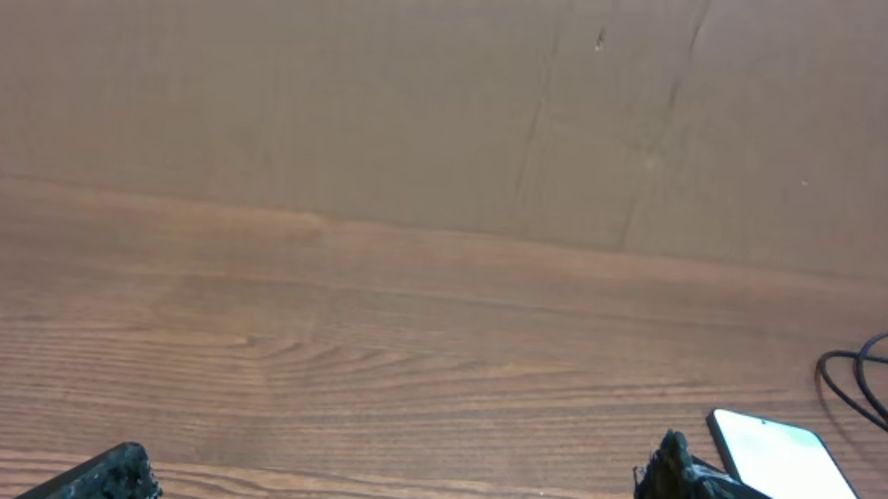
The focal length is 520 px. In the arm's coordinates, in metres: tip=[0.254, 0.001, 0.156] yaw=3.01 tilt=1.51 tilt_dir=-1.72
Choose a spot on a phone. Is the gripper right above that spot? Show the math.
Phone: pixel (775, 455)
Spot straight below the gripper: below the image
Gap right in the image ≈ 0.279 m
Gap up in the image ≈ 0.182 m
Image right, in the arm's axes = (cos(yaw), sin(yaw)) = (cos(3.01), sin(3.01)) = (-0.991, 0.131)
Image up, in the arm's axes = (-sin(yaw), cos(yaw)) = (-0.131, -0.991)
Move = gap right × image right + gap up × image up = 0.279 × (-0.991, 0.131) + 0.182 × (-0.131, -0.991) = (-0.300, -0.144) m
Target = tip + move = (0.254, 0.001) + (-0.300, -0.144) = (-0.046, -0.143) m
Distance to move = √((-0.300)² + (-0.144)²) = 0.333 m
Lined up (within 0.02 m)? 0.333 ≥ 0.02, so no
